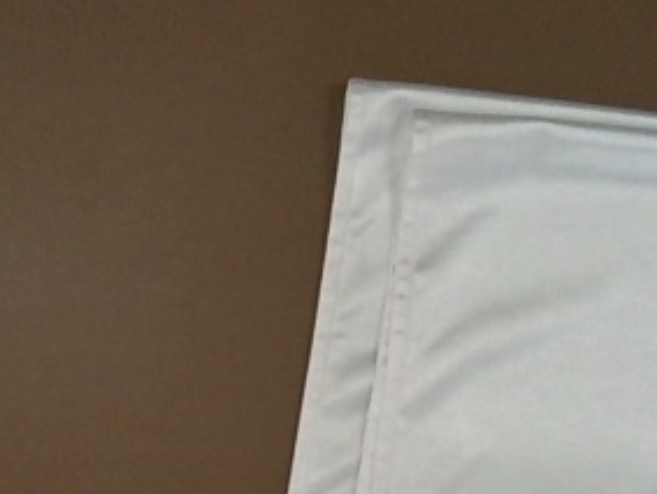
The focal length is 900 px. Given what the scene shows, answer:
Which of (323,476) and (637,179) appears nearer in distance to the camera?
(323,476)

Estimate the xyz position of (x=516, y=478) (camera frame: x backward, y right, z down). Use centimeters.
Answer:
(-56.5, 11.8, 14.7)

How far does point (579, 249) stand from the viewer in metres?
0.587

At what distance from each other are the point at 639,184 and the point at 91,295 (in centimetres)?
35.2

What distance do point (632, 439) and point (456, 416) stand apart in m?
0.112

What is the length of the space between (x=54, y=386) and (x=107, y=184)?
133 mm

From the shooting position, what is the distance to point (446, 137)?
587mm

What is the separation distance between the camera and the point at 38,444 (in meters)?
0.548

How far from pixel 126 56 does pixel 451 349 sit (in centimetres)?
27.8

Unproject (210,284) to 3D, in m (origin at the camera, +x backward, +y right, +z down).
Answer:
(-0.570, -0.075, 0.024)

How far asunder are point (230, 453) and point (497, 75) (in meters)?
0.293

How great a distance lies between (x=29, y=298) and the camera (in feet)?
1.840

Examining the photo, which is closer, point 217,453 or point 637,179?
point 217,453

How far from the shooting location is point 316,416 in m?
0.562

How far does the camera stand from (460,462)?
564mm

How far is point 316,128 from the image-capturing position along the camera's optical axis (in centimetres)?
58.8

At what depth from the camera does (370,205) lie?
0.582 metres

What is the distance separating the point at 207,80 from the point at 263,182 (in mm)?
74

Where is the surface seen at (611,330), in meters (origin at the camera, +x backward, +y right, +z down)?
(-0.582, 0.177, 0.054)

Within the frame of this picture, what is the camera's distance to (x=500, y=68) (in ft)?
1.972
